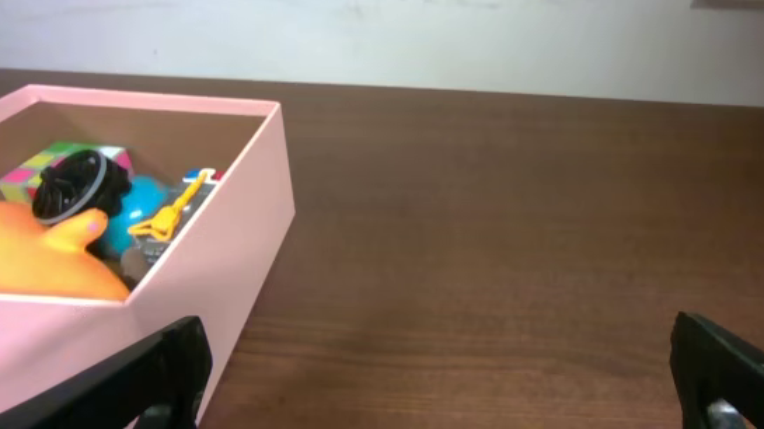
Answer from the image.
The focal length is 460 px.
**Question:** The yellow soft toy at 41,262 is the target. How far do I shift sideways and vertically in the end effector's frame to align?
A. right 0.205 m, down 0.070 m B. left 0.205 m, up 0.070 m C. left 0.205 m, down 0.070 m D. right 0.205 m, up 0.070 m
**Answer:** C

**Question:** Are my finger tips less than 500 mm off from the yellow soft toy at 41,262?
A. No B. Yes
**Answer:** B

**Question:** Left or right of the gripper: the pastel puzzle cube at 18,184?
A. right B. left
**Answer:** B

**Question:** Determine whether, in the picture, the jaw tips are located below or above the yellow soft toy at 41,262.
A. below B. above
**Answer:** A

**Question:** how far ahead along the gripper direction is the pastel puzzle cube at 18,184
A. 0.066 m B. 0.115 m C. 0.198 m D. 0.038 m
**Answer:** C

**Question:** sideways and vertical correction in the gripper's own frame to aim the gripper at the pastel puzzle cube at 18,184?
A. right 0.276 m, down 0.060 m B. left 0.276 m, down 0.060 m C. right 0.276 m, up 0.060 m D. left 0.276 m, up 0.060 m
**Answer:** B

